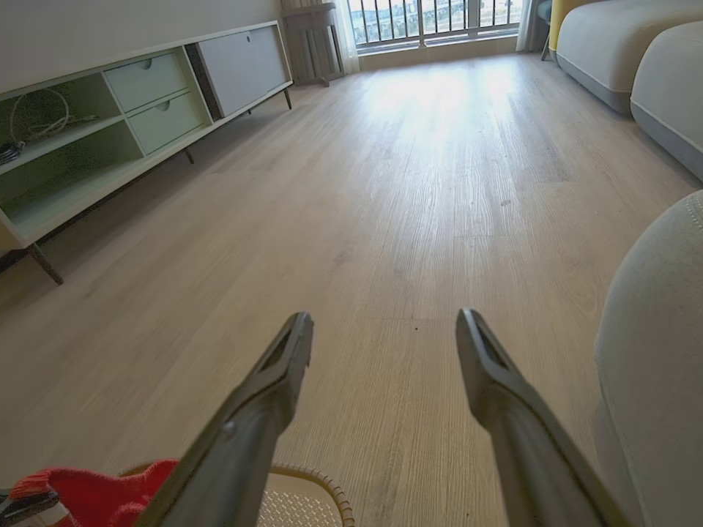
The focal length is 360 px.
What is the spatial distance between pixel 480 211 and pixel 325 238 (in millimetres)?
449

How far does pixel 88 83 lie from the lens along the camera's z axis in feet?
4.146

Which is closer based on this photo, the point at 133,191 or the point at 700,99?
the point at 700,99

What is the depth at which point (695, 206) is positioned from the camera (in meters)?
0.297

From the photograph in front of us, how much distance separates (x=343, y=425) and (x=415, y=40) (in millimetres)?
3644

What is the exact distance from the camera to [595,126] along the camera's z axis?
134.3cm

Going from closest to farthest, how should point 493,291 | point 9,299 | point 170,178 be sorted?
point 493,291
point 9,299
point 170,178

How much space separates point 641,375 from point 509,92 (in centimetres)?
203.7

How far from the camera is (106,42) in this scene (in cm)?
166.6

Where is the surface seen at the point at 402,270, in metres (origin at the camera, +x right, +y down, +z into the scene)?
(0.123, 0.018, 0.859)

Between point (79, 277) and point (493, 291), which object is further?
point (79, 277)

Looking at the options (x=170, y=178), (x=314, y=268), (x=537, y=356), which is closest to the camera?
(x=537, y=356)

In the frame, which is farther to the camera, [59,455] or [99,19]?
[99,19]

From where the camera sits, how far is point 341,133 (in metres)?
1.878

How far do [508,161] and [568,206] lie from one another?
371 millimetres

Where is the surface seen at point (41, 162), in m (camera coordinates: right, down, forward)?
(-1.129, -0.368, 1.378)

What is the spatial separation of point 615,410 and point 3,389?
1.137 metres

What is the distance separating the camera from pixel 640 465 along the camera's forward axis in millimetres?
316

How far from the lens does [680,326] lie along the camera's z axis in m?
0.266

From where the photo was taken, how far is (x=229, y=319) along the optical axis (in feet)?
2.766

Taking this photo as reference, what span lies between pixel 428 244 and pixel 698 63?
2.750 ft

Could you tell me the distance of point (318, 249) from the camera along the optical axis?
1.013 meters

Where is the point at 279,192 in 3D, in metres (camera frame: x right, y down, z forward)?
(-0.268, -0.265, 1.385)
